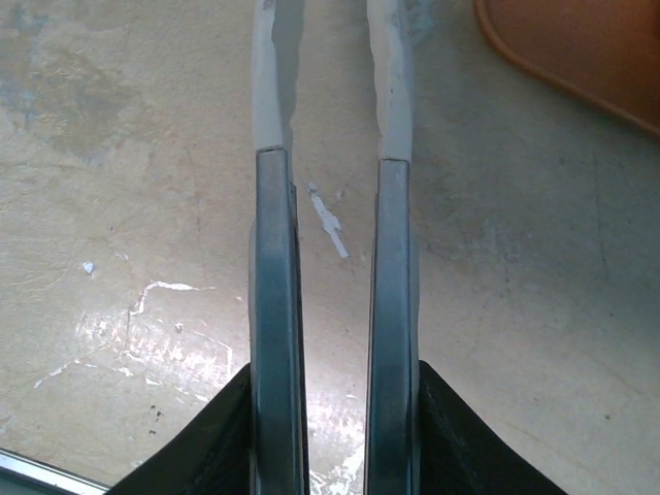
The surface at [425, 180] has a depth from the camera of 0.187 m.
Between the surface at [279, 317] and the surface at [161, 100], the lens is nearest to the surface at [279, 317].
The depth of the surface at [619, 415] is 0.195 m.
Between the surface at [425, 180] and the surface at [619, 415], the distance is 0.148 m.
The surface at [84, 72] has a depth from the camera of 0.178 m.
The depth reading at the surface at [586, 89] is 0.186 m.
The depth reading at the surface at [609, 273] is 0.192 m.
